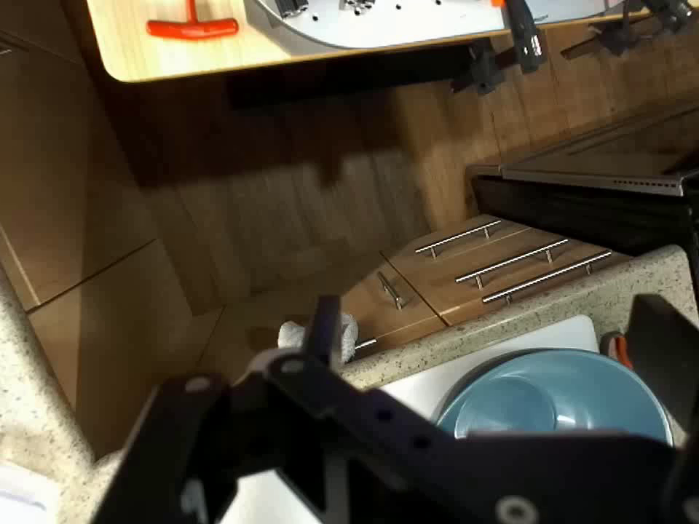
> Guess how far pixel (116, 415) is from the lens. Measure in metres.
0.789 metres
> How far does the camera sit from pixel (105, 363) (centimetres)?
81.4 centimetres
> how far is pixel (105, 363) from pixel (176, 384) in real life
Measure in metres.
0.787 metres
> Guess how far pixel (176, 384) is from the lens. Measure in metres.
0.109 metres
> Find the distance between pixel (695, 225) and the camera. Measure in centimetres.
63.9 centimetres
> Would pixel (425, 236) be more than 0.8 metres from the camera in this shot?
yes
